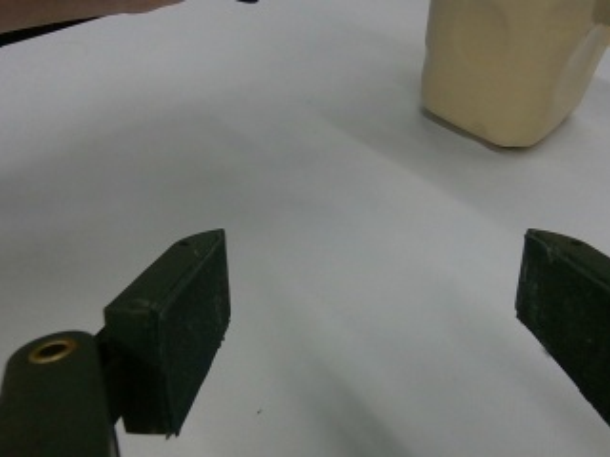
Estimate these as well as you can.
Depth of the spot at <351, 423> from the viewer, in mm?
around 143 mm
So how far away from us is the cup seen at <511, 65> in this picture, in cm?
around 19.4 cm
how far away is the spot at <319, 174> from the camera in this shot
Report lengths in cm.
around 23.4 cm
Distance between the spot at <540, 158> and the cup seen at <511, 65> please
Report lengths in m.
around 0.062 m
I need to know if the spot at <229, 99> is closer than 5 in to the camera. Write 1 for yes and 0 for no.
0
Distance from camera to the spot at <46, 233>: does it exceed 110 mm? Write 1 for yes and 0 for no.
1
